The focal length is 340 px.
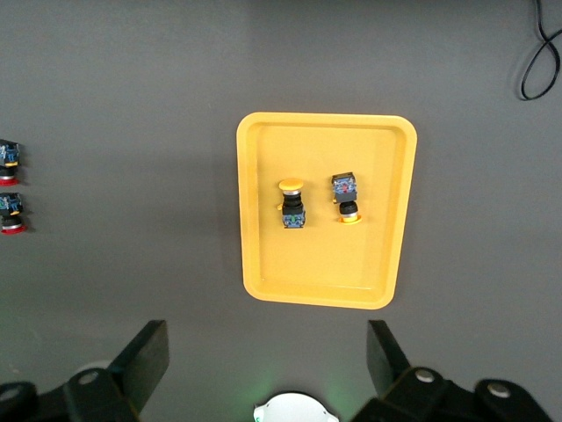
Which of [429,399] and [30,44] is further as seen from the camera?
[30,44]

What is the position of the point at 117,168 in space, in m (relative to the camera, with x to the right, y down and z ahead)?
(-0.294, -0.078, 0.598)

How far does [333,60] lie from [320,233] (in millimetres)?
275

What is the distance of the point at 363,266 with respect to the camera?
60.3 cm

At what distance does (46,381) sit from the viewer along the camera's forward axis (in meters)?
0.84

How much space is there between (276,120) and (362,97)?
13.2 cm

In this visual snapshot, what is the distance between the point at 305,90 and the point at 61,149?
443mm

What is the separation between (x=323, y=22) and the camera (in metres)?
0.47

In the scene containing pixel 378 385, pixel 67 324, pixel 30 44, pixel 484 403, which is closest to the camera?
pixel 484 403

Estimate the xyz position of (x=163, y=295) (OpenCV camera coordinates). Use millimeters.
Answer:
(-244, 170, 690)

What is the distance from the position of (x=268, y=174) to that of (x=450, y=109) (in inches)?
11.42

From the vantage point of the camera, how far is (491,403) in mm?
90

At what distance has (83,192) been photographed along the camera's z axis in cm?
62.5

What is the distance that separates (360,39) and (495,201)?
325 millimetres

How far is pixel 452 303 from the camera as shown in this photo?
1.999 feet

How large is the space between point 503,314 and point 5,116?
94.8 centimetres

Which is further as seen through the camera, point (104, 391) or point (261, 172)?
point (261, 172)

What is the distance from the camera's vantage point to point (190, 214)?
0.61 meters

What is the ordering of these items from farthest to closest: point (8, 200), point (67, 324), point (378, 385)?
point (67, 324) → point (8, 200) → point (378, 385)

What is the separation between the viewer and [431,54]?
18.44 inches

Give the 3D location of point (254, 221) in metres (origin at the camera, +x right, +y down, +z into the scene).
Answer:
(-0.050, 0.015, 0.585)

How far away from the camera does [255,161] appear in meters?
0.55

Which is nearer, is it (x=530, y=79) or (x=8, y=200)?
(x=530, y=79)
